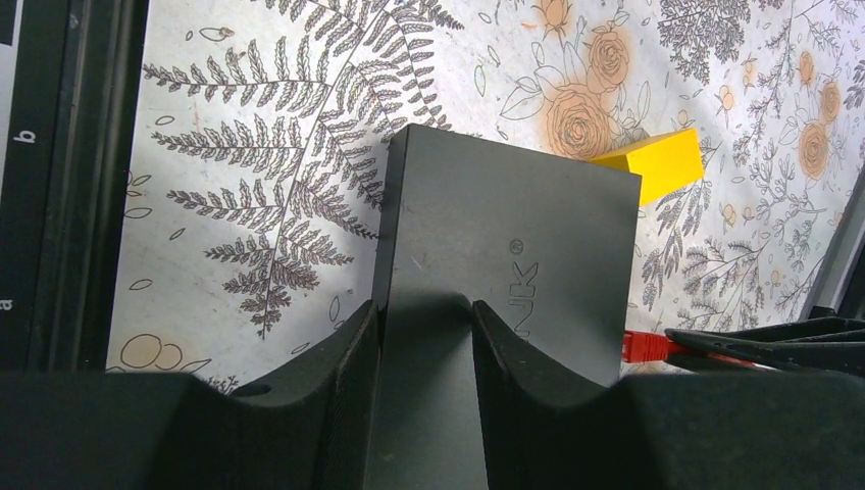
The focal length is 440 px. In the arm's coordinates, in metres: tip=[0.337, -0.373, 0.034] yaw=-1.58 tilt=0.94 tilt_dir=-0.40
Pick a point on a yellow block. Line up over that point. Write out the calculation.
Yellow block: at (662, 157)
Going straight down, the gripper lands at: (428, 304)
Gap right in the picture ≈ 0.116 m
Gap up in the picture ≈ 0.060 m
Picture right, in the arm's axes = (cos(yaw), sin(yaw)) = (cos(-1.58), sin(-1.58)) = (-0.009, -1.000)
Picture up, in the arm's axes = (-sin(yaw), cos(yaw)) = (1.000, -0.009)
Move = gap right × picture right + gap up × picture up = 0.116 × (-0.009, -1.000) + 0.060 × (1.000, -0.009) = (0.059, -0.117) m
New position = tip + move = (0.337, -0.373) + (0.059, -0.117) = (0.396, -0.490) m
Distance to move = √(0.059² + (-0.117)²) = 0.131 m
Lined up before moving (within 0.02 m)? 0.131 ≥ 0.02, so no
